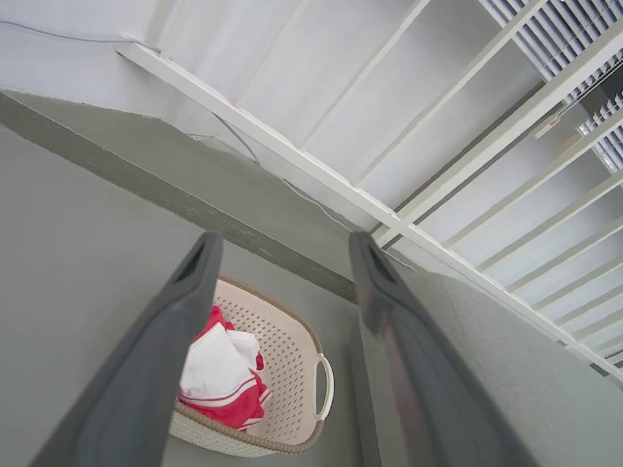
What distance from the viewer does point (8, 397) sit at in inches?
14.02

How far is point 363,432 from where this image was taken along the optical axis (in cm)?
64.1

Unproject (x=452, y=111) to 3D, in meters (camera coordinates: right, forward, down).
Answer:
(0.441, 1.033, -0.384)

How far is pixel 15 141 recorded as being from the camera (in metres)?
0.573

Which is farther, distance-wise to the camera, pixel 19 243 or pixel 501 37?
pixel 501 37

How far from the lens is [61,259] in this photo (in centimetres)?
50.3

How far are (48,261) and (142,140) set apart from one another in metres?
0.368

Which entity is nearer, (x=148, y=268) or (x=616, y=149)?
(x=148, y=268)

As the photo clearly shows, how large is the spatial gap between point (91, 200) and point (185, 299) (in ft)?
2.279

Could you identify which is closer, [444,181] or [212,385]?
[212,385]

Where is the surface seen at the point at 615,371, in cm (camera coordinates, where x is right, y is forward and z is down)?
(133.9, 149.7, 60.9)

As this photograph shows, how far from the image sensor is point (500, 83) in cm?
97.4

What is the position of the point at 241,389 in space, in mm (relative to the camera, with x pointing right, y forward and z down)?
(-115, 521, 259)

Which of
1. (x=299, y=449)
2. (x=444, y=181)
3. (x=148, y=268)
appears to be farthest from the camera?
(x=444, y=181)

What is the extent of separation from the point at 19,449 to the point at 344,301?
0.788 meters

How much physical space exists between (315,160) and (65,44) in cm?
60.5

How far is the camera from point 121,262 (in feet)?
1.889

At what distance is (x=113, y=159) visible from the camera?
0.643 metres

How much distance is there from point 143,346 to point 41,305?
54.6 cm

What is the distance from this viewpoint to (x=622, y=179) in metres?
0.960

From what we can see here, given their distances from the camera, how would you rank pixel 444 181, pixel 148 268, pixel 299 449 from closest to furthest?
pixel 299 449 < pixel 148 268 < pixel 444 181

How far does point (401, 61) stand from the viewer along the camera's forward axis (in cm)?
93.2

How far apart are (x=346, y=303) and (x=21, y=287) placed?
30.80 inches
